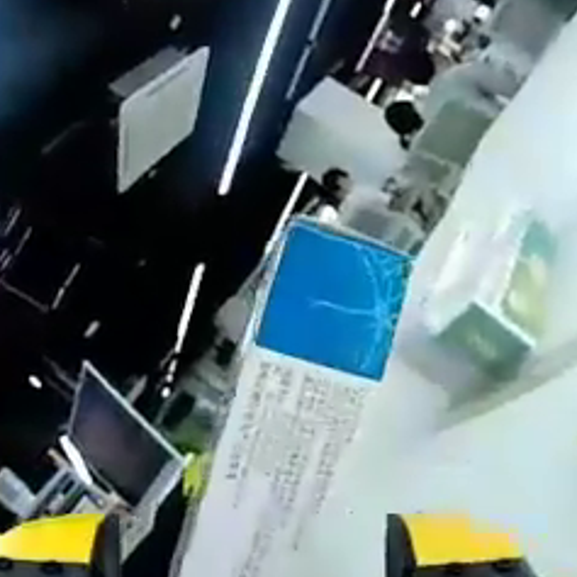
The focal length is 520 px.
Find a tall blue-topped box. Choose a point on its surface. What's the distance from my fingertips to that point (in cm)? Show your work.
Where the fingertips would meet: pixel (290, 497), depth ≈ 12.8 cm
Tall blue-topped box: pixel (283, 475), depth ≈ 10.7 cm
Forward = object depth - fingertip depth = 10.7 - 12.8 = -2.1 cm
Right of the fingertips ≈ -0.3 cm
Down from the fingertips ≈ -1.4 cm
Distance = sqrt(forward^2 + right^2 + down^2) = sqrt((-2.1)^2 + (-0.3)^2 + (-1.4)^2) = 2.5 cm
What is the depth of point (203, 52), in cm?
341.9
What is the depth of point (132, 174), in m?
3.667
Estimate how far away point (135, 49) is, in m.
3.085
